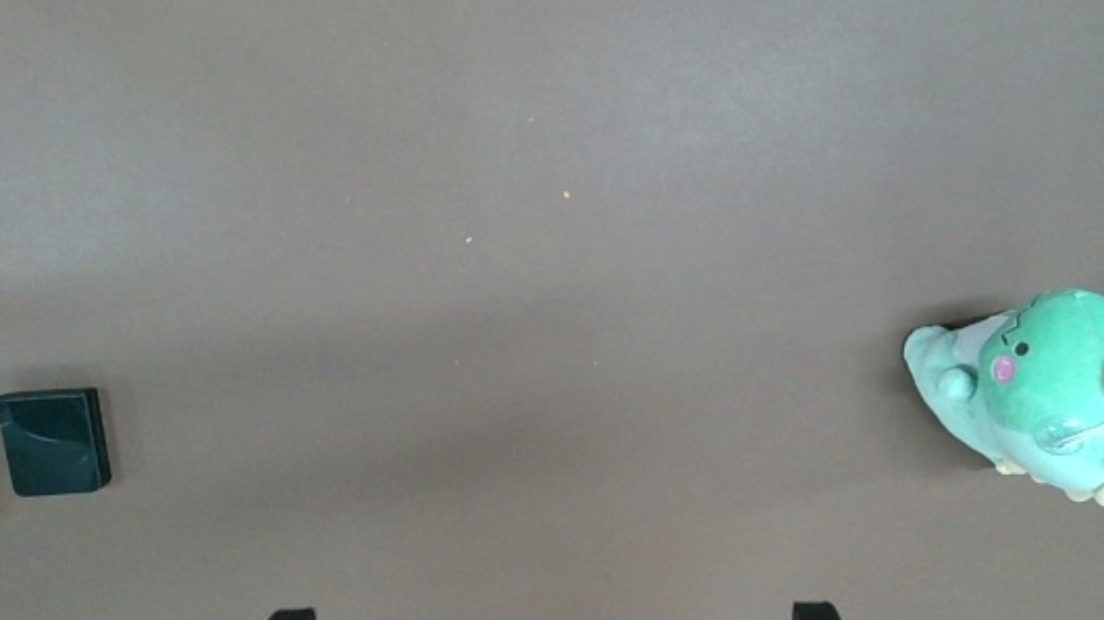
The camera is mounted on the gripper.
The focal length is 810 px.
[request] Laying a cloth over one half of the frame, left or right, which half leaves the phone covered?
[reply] Left.
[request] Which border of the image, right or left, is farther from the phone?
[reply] Right.
